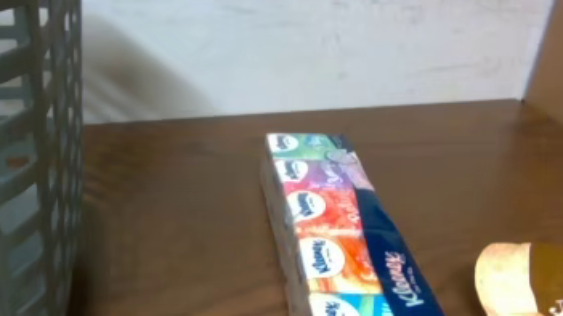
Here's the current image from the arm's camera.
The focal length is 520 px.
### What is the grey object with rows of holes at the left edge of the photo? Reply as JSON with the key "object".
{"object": "plastic basket"}

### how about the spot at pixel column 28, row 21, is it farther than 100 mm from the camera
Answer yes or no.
yes

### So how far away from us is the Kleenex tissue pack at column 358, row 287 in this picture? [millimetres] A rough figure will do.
about 299 mm

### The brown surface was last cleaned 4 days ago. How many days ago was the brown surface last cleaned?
The brown surface was last cleaned 4 days ago.

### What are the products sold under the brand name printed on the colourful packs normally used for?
They are tissues, normally used for blowing the nose or wiping the face and hands.

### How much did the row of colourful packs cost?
Can't tell from the photo.

